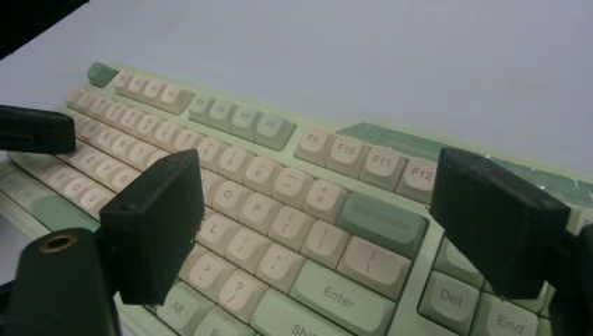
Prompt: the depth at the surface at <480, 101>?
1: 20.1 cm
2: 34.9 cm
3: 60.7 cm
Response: 1

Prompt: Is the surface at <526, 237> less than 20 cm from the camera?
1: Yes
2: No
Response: 1

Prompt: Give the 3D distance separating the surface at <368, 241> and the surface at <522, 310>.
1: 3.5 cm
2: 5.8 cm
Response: 2

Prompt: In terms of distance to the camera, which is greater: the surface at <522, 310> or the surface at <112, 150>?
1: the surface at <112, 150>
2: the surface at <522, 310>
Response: 1

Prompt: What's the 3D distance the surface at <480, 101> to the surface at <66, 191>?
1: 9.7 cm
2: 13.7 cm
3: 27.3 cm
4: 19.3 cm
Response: 3

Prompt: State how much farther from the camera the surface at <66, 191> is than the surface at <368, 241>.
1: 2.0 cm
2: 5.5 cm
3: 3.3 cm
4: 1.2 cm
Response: 2

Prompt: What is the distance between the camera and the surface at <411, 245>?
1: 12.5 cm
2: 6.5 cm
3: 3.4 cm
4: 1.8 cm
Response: 1

